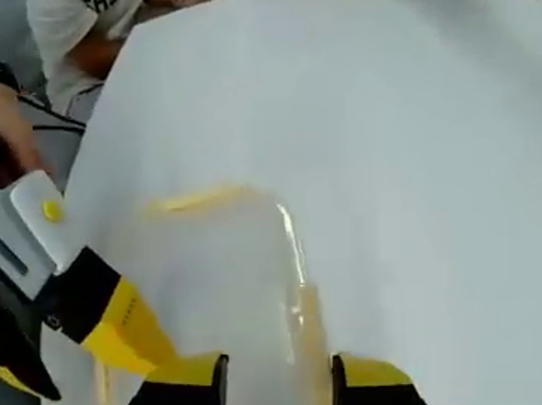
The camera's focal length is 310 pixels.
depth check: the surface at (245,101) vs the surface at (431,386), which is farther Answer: That would be the surface at (245,101).
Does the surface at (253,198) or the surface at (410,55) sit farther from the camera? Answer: The surface at (410,55) is the more distant one.
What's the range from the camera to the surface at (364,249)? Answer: The depth is 21.2 centimetres.
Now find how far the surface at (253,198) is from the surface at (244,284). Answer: Approximately 6.9 centimetres.
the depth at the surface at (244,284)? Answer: It's about 21.4 centimetres away.
